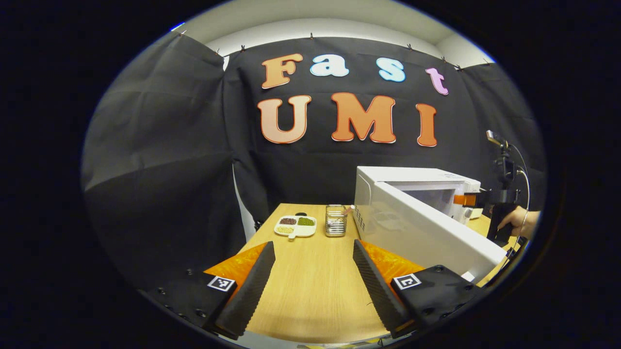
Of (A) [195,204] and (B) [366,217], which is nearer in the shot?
(B) [366,217]

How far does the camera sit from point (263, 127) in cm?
88.5

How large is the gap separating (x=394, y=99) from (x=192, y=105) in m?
1.137

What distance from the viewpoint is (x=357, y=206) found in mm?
601

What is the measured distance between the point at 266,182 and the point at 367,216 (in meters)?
0.767

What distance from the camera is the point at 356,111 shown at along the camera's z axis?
2.458 ft

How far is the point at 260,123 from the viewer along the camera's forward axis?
887 millimetres

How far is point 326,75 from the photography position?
73.8cm

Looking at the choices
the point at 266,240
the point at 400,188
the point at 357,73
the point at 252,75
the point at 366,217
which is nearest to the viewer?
the point at 400,188

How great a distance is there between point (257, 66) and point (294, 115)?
559 millimetres

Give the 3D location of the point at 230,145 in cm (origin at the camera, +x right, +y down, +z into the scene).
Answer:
(-54.5, -25.5, 94.0)

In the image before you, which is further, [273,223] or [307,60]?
[307,60]

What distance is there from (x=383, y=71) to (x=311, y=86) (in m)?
0.471

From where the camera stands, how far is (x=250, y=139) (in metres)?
0.964

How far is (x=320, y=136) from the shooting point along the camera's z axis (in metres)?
0.828

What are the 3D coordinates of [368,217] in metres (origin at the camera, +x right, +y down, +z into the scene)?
(0.172, 0.131, 0.419)

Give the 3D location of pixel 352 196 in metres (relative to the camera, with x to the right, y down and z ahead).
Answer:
(0.254, 0.121, 0.891)

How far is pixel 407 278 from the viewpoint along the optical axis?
6.1 centimetres

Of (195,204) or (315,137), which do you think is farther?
(315,137)

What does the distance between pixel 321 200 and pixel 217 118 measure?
911 millimetres

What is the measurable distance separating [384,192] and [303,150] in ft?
2.023

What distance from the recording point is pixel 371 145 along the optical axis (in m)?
0.790

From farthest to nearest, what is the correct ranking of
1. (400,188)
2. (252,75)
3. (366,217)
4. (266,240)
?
(252,75)
(266,240)
(366,217)
(400,188)
